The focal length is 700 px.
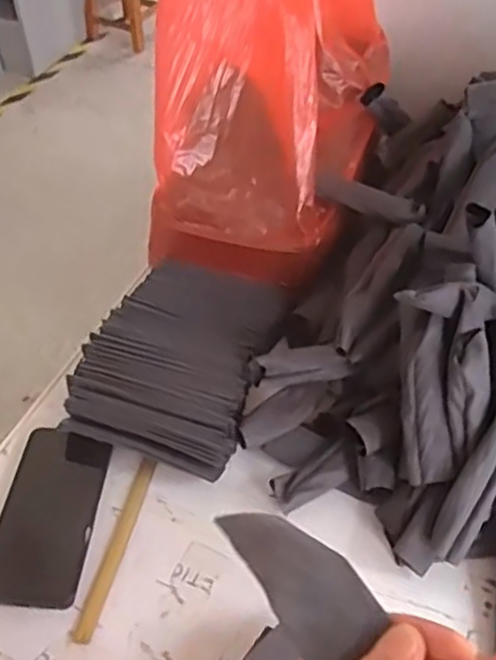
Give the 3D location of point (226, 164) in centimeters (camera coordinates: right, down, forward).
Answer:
(-2.2, -16.9, 71.2)

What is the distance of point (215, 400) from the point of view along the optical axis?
0.63m

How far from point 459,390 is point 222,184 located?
32.2 centimetres

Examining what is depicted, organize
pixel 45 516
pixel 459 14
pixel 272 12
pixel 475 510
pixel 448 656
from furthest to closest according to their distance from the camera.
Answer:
pixel 459 14 → pixel 272 12 → pixel 45 516 → pixel 475 510 → pixel 448 656

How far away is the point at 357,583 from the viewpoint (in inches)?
13.39

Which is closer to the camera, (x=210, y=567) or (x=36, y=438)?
(x=210, y=567)

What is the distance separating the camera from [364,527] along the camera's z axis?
23.54 inches

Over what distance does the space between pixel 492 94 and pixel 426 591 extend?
1.505ft

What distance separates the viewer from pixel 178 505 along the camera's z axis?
611mm

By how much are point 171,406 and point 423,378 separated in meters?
0.22

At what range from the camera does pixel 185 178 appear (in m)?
0.71

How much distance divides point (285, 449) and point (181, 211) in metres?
0.27

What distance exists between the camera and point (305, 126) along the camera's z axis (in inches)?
26.21

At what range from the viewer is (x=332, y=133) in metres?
0.82

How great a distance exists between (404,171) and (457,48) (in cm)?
31.7

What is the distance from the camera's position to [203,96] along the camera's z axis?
2.300ft

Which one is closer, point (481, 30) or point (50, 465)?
point (50, 465)

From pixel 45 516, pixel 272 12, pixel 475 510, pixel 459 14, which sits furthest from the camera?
pixel 459 14

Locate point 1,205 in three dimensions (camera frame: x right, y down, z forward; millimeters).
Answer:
(-872, -439, 2472)

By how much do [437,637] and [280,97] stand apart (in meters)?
0.51

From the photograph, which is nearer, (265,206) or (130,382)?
(130,382)

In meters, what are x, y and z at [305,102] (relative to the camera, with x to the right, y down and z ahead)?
(0.055, -0.215, 0.663)

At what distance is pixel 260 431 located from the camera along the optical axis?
62.5cm
